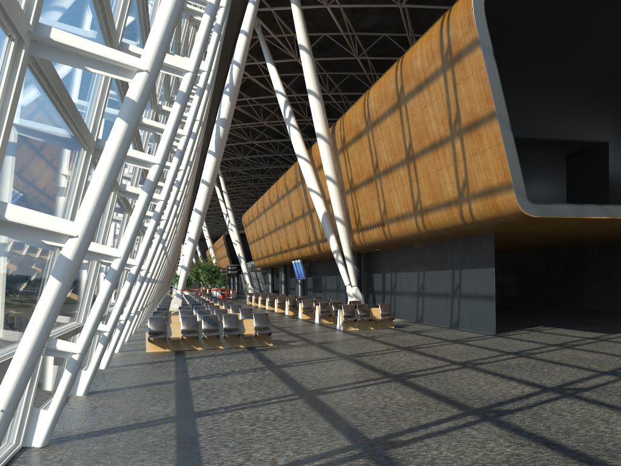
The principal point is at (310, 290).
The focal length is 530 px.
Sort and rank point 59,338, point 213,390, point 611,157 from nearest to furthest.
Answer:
1. point 59,338
2. point 213,390
3. point 611,157

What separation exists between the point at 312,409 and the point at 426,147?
402 inches

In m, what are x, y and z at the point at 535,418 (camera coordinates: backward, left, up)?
(-6.42, -2.71, -1.54)

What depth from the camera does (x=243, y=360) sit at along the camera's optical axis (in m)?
11.7

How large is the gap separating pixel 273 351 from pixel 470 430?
772 centimetres

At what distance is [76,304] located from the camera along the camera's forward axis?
752 centimetres

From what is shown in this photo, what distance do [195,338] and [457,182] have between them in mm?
7963

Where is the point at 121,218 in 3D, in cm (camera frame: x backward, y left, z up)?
(-1029, 364, 140)

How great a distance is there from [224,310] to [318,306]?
5.20 m

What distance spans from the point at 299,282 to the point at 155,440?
1272 inches

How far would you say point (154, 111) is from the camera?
1119cm

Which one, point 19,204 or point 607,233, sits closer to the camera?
point 19,204

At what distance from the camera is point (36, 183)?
432 cm

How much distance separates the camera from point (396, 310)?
23.1 meters

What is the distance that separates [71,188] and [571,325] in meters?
17.2

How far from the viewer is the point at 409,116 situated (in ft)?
50.6

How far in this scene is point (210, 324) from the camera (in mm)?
13978

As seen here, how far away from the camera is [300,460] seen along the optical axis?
5111 mm

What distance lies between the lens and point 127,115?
3341 millimetres

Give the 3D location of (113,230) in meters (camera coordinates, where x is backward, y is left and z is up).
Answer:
(-9.60, 3.53, 1.08)

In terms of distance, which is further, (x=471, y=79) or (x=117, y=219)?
(x=471, y=79)

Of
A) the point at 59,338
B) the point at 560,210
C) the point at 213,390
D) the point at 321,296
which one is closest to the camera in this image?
the point at 59,338

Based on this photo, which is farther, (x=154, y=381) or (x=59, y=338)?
(x=154, y=381)
